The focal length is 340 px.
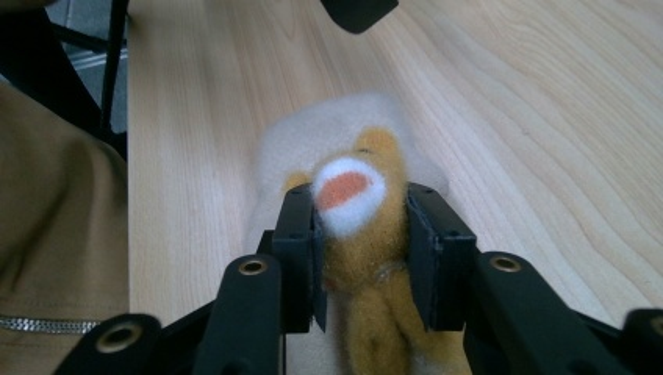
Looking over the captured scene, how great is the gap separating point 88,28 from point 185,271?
1.589m

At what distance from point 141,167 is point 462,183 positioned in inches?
7.58

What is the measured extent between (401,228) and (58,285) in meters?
0.202

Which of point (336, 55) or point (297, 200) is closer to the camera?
point (297, 200)

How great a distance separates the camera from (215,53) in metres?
0.254

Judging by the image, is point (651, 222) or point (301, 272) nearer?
point (301, 272)

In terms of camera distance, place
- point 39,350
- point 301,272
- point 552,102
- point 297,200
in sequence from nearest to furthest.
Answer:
point 301,272
point 297,200
point 39,350
point 552,102

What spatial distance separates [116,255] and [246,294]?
181mm

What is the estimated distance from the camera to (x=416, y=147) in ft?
0.646

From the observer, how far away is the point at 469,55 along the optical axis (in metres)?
0.228

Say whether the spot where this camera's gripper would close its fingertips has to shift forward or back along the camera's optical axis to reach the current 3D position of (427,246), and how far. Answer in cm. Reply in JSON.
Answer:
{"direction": "back", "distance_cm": 3.9}

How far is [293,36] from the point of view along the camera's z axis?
0.831 feet

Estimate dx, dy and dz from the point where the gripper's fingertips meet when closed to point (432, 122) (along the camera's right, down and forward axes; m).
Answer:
(0.052, -0.046, 0.093)

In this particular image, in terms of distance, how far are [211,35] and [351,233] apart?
0.239 m

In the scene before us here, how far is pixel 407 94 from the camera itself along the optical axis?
0.713ft

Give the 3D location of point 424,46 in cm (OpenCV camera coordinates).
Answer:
(6.5, -9.8, 23.6)

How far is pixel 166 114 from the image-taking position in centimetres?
23.1

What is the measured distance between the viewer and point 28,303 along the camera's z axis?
0.183 metres

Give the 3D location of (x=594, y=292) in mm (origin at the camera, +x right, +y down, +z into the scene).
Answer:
(120, 48, 153)

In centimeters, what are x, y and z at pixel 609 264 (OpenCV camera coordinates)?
(13.1, 3.7, 15.8)

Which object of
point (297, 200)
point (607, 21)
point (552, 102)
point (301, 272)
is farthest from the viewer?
point (607, 21)

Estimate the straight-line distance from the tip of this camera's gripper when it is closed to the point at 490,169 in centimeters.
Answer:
11.0

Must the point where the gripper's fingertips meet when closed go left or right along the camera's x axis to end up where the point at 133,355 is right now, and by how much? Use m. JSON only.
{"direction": "left", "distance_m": 0.039}

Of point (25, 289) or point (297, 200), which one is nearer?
point (297, 200)

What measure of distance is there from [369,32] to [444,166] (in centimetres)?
12.2

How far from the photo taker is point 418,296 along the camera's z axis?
8.0cm

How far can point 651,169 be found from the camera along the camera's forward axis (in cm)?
17.8
